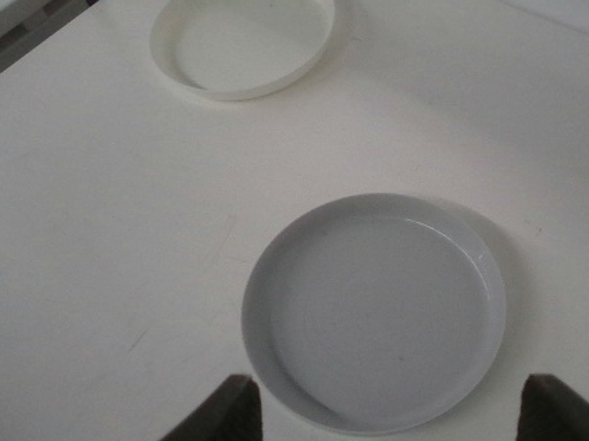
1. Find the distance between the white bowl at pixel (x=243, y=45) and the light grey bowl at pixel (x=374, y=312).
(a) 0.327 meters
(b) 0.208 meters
(a) 0.327 meters
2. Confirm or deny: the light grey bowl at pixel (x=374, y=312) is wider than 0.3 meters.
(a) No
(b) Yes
(a) No
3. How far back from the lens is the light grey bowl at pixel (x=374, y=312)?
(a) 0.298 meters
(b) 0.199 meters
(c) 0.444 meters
(c) 0.444 meters
